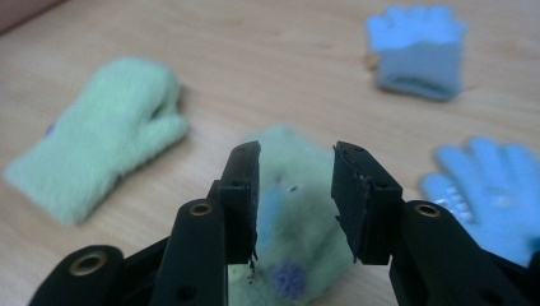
Q: Depth to the spot at pixel column 80, row 112, please. Round it.
A: 0.18 metres
Q: Depth to the spot at pixel column 441, row 130, please. Round it.
A: 0.19 metres
Q: Depth to the spot at pixel column 434, row 216, please. Round it.
A: 0.07 metres
Q: Depth to the spot at pixel column 516, row 133, please. Round it.
A: 0.19 metres
Q: Depth to the spot at pixel column 45, row 38, please. Round it.
A: 0.26 metres
Q: Depth to the spot at pixel column 389, row 114, please. Round it.
A: 0.20 metres
Q: How far into the scene is the spot at pixel column 291, row 176, counting from the camera? Round it.
A: 0.16 metres
